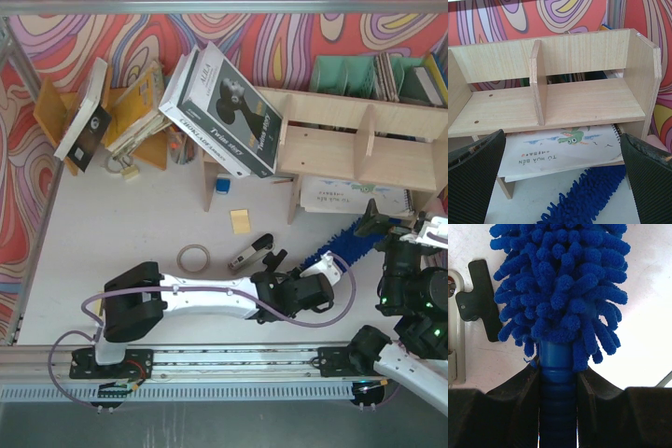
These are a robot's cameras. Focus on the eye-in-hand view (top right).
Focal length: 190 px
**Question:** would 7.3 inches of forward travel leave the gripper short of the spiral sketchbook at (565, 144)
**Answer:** No

